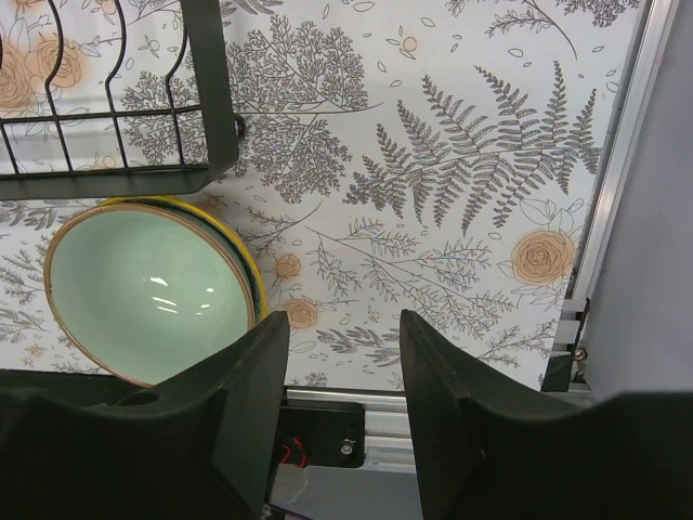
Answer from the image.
Of pixel (325, 320) and pixel (501, 74), the lower depth value goes to pixel (501, 74).
Looking through the camera, the pale green bowl at pixel (146, 286) is about 27 cm away.
From the lens, pixel (350, 401) is about 36 cm away.
